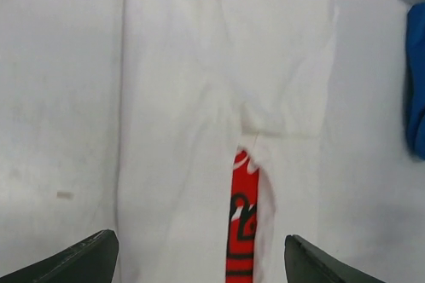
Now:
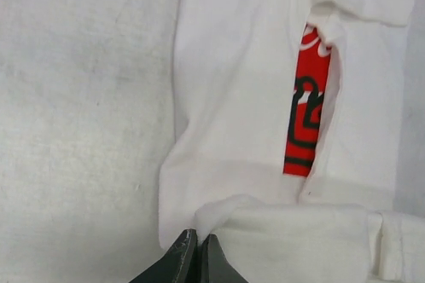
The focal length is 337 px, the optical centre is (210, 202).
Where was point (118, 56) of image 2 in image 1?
hidden
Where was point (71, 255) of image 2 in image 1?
out of view
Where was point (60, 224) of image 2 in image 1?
out of view
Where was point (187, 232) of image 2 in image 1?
on the gripper
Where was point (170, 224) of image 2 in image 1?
out of view
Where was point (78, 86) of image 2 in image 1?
out of view
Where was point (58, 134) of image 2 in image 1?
out of view
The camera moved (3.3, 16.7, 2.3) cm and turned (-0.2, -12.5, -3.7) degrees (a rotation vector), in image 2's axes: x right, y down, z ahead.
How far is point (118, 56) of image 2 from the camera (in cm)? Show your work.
Match in image 1: hidden, so can't triangulate
Depth ≈ 26.2 cm
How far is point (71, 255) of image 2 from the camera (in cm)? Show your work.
Match in image 1: out of view, so can't triangulate
Depth ≈ 25.1 cm
